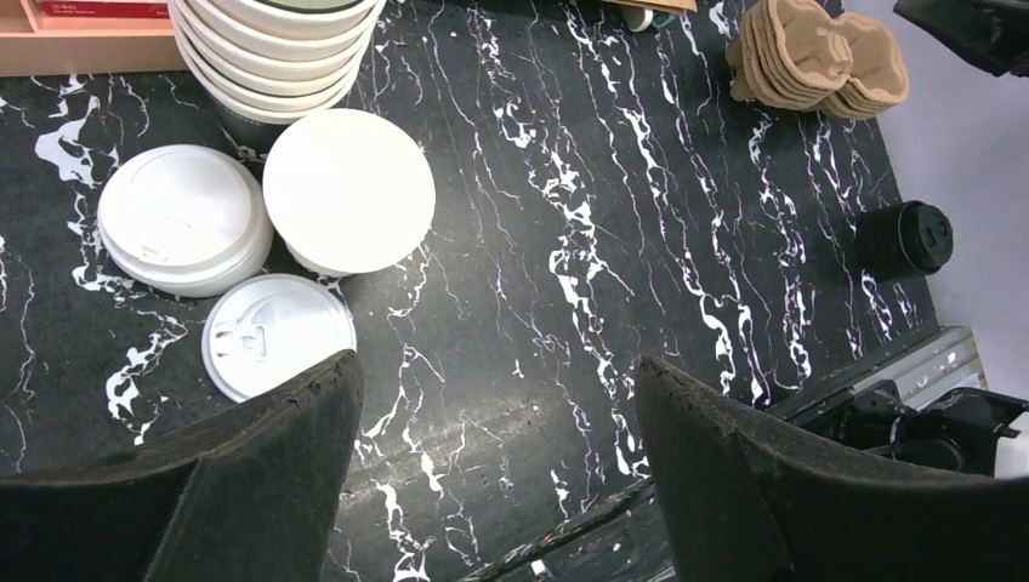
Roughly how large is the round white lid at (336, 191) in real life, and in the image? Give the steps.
Actual size ≈ 8.7 cm
Opposite edges: (265, 191), (435, 191)
Size in the image = 435 - 265 = 170 px
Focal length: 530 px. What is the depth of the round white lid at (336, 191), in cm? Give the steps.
Distance from the camera = focal length × actual size / size in the image = 530 × 8.7 / 170 = 27.1 cm
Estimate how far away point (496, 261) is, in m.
0.428
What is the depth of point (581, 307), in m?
0.456
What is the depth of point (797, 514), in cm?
6.6
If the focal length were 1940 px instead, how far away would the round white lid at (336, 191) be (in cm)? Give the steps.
Distance from the camera = focal length × actual size / size in the image = 1940 × 8.7 / 170 = 99.3 cm
